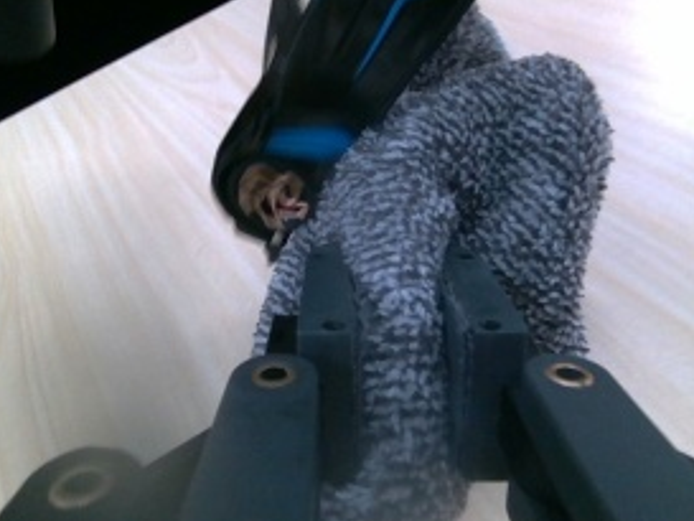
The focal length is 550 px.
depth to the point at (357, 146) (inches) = 3.9
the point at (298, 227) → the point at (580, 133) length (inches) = 2.2
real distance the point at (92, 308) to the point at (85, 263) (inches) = 1.4
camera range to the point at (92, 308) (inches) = 10.4
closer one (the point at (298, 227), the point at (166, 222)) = point at (298, 227)
